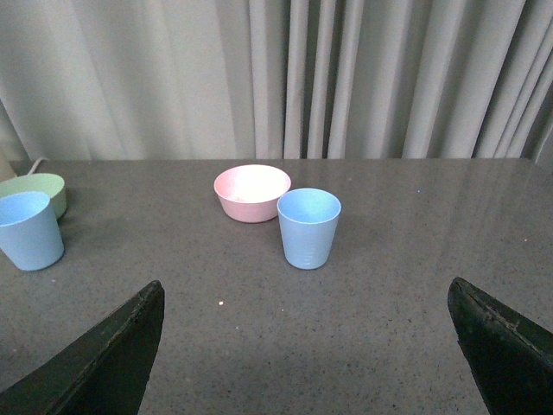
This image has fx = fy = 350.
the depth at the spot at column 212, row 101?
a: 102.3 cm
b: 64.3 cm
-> b
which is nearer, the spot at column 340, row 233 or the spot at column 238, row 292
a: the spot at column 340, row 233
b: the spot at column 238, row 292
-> b
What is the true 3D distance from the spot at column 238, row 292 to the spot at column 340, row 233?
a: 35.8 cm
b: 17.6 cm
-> b
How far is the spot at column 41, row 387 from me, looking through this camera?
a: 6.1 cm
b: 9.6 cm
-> a
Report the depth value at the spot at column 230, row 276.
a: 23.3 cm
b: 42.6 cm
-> b
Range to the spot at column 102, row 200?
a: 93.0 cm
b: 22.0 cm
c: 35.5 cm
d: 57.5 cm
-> d
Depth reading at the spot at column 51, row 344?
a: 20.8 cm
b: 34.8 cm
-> b
